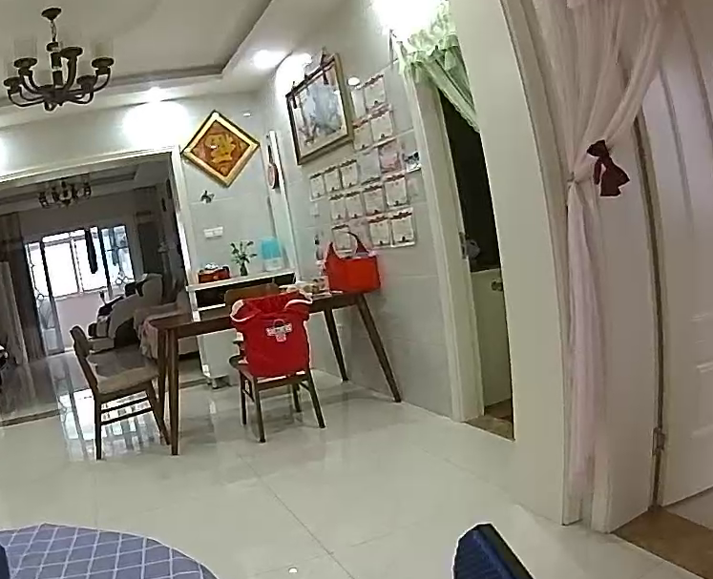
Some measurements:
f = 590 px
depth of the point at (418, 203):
3.12 m
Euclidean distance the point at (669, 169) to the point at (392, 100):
1.74 m
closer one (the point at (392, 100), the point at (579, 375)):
The point at (579, 375)
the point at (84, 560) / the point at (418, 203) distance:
2.73 m
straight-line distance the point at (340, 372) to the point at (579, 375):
2.74 m
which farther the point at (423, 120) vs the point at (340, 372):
The point at (340, 372)
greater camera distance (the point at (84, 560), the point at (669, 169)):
The point at (669, 169)
